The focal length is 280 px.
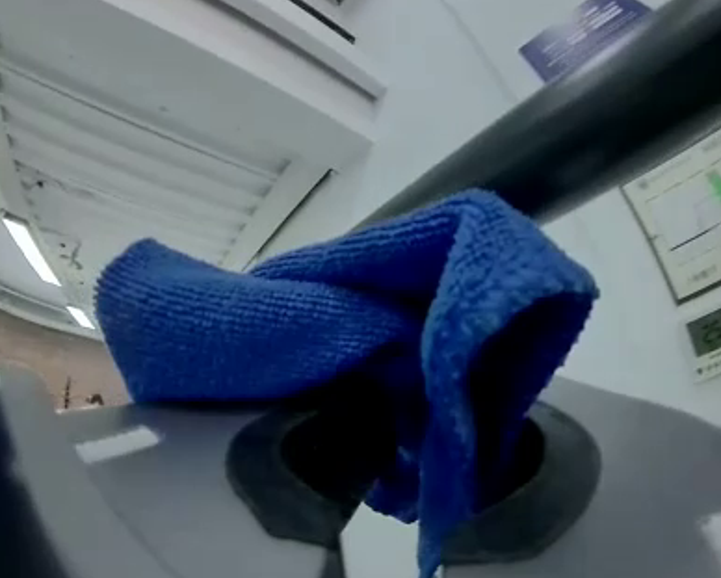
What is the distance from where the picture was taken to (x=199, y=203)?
1706 mm

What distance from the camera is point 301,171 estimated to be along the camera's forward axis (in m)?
1.32

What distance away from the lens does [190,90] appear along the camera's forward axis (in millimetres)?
764

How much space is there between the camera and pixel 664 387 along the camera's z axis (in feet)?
0.82

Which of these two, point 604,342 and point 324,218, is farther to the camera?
point 324,218

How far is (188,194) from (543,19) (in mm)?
1956

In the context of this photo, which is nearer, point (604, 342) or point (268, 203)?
point (604, 342)

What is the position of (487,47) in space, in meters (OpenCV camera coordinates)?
(0.338, -0.681, 0.550)

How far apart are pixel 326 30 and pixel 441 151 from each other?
0.79m

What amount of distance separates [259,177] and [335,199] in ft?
2.16

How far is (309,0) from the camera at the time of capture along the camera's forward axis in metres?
1.61

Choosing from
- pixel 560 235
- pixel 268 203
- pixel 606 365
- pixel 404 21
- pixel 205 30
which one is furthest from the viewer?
pixel 268 203

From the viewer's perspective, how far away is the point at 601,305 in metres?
0.34

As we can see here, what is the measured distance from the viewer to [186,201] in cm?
168.3

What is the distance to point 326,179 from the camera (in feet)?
4.17

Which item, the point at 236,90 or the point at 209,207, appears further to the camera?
the point at 209,207

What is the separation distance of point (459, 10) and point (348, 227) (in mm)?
946

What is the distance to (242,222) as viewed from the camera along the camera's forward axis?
1.91m

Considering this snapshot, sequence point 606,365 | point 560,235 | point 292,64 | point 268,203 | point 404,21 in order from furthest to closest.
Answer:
1. point 268,203
2. point 404,21
3. point 292,64
4. point 560,235
5. point 606,365

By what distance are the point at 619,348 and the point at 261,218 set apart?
182.3 centimetres

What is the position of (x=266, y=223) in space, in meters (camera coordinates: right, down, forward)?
(-0.578, -0.374, 1.691)

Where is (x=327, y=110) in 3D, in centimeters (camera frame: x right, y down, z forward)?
(-14.2, -62.0, 88.1)

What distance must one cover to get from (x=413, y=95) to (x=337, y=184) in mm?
499
